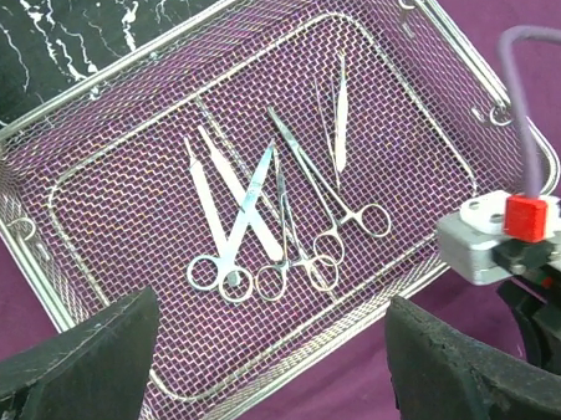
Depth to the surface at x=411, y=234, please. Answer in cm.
40 cm.
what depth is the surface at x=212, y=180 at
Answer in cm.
40 cm.
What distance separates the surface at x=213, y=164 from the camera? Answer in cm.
41 cm.
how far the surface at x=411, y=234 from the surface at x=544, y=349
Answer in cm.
14 cm.
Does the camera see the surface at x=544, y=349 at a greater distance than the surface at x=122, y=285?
No.
